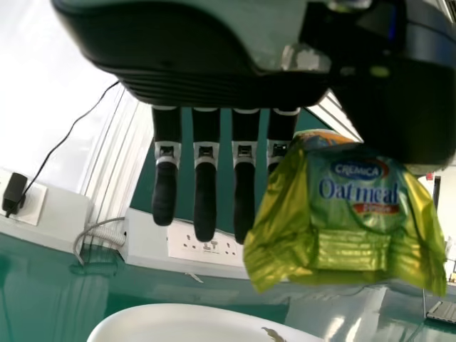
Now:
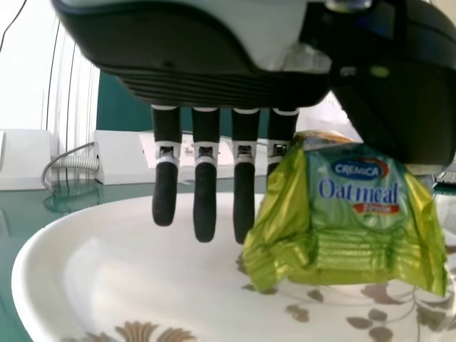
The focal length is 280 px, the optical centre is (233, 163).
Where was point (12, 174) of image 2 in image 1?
[47, 231]
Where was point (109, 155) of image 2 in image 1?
[136, 235]
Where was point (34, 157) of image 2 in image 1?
[70, 220]
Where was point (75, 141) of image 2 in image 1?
[108, 212]
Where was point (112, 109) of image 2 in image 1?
[148, 191]
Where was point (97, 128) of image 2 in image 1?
[131, 206]
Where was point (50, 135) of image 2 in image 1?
[88, 201]
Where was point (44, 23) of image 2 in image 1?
[106, 94]
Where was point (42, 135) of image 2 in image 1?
[80, 199]
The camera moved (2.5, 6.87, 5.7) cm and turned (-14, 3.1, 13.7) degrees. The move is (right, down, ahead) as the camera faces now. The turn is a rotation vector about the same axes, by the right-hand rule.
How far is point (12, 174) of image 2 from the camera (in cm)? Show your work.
Same point in image 1: (47, 231)
Lens distortion: too large to triangulate
Estimated depth ≈ 31.5 cm
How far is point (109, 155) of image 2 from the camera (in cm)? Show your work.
Same point in image 1: (136, 235)
Lens distortion: too large to triangulate
Estimated depth ≈ 43.0 cm
